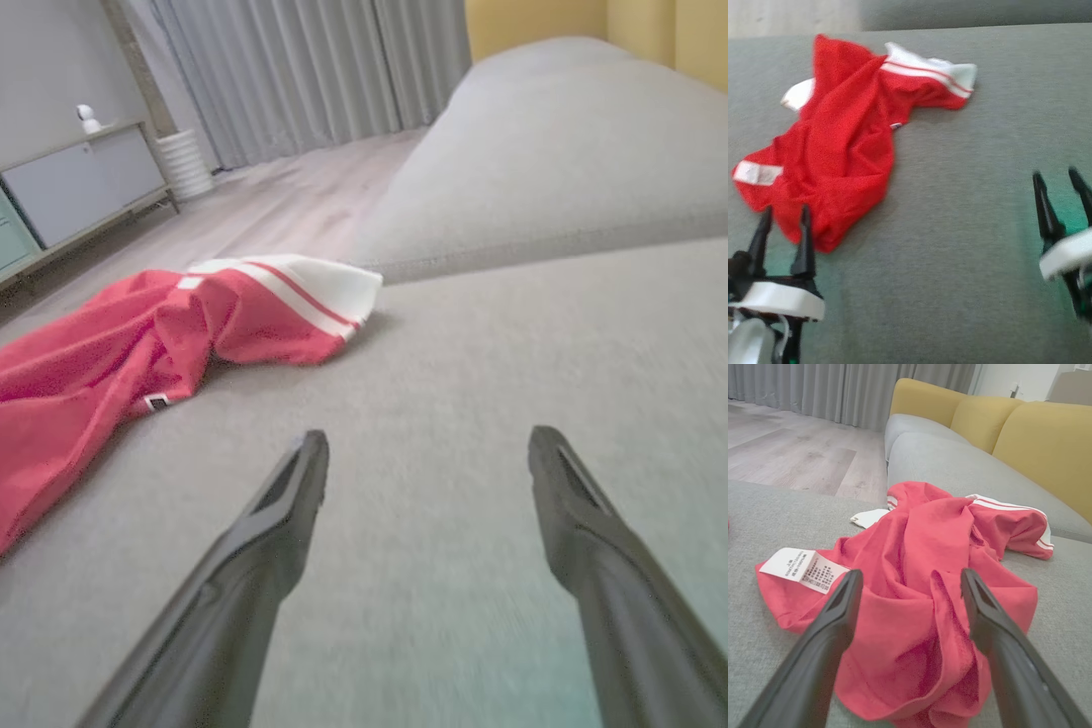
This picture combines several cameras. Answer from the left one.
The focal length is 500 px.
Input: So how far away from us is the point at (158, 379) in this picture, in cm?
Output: 30 cm
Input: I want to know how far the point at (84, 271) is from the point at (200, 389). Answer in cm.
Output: 248 cm
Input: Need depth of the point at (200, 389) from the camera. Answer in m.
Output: 0.30 m
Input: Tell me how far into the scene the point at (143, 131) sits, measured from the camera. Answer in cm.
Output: 281 cm
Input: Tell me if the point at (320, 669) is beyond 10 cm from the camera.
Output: Yes
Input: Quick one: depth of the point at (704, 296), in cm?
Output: 24 cm
